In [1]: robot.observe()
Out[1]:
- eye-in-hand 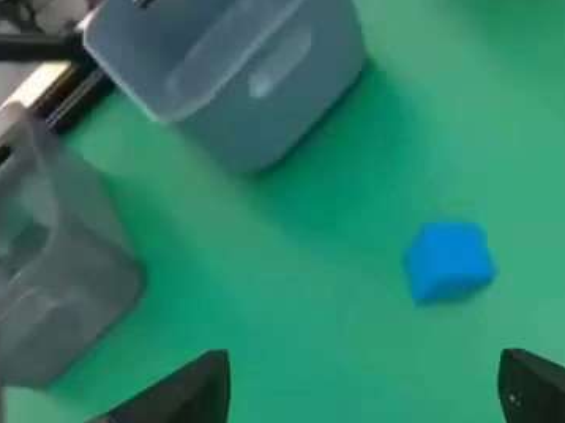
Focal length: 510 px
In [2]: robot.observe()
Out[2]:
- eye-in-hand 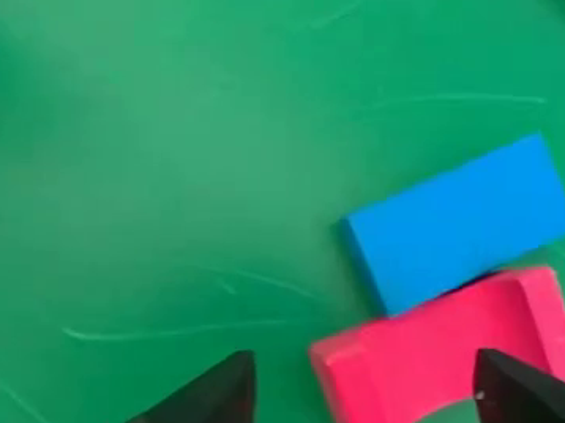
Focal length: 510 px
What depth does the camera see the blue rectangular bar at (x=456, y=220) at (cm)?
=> approximately 13.3 cm
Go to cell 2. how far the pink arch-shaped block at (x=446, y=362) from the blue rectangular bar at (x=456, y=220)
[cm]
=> approximately 3.7 cm
